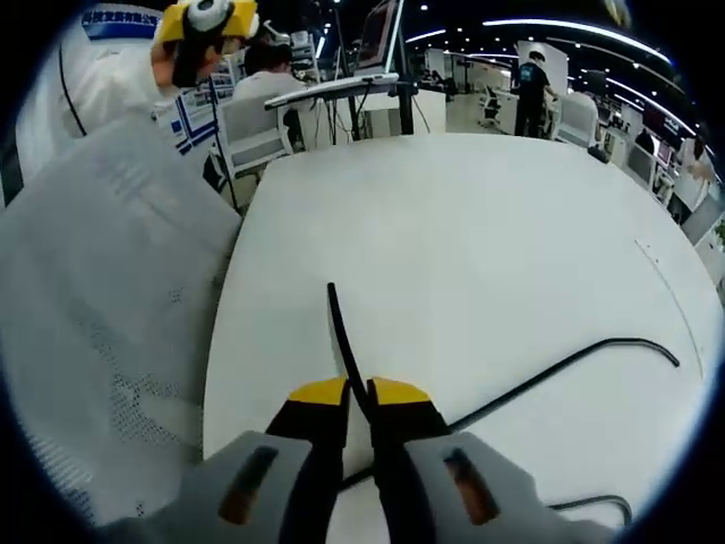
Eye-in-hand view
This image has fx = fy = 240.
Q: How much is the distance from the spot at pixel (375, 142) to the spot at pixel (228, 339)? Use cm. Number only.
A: 45.6
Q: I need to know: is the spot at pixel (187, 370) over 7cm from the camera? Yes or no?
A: yes
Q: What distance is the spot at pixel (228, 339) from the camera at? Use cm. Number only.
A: 16.3
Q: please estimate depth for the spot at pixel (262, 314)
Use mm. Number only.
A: 177
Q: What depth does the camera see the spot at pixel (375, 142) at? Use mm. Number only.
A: 450
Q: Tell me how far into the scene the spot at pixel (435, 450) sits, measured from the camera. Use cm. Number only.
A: 5.1
